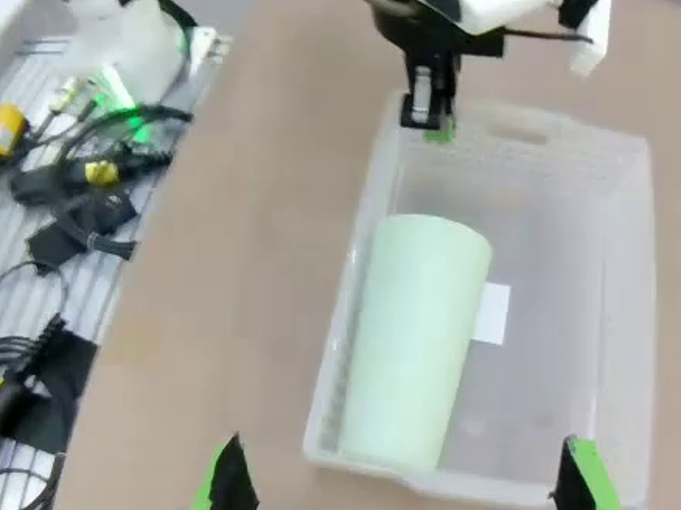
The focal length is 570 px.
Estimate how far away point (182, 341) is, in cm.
41.8
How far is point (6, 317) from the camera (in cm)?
56.9
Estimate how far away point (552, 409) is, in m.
0.404
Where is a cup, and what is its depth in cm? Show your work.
Location: (414, 341)
Opposite edges: (387, 462), (439, 217)
Apparent span = √((439 - 387)² + (462 - 217)²) = 250 px
Real span ≈ 15.4 cm
Depth = focal length · real span / apparent span = 570 · 15.4 / 250 = 35.1 cm
